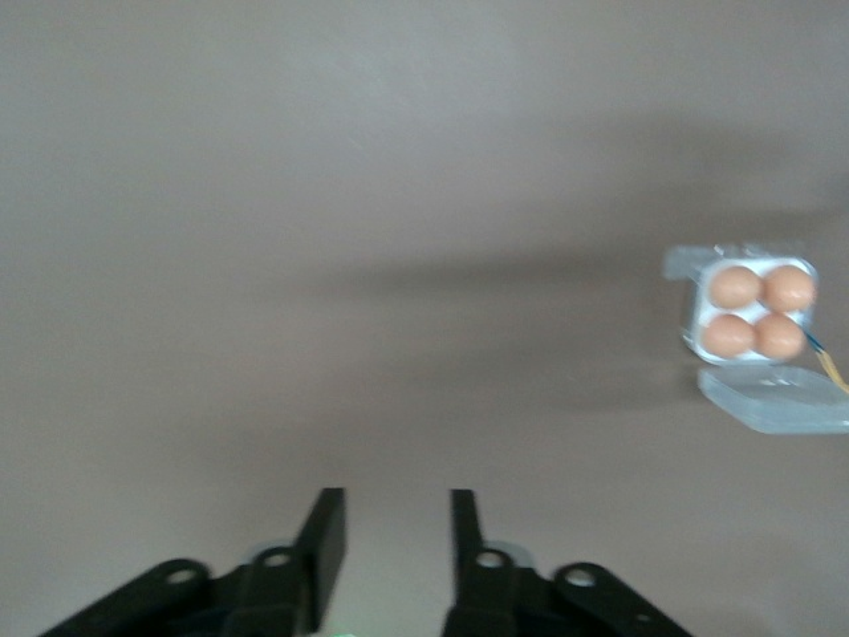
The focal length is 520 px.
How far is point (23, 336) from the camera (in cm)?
51.4
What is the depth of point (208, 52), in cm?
43.6
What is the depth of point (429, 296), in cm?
50.4
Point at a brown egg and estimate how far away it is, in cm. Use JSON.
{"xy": [726, 337], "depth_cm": 47.0}
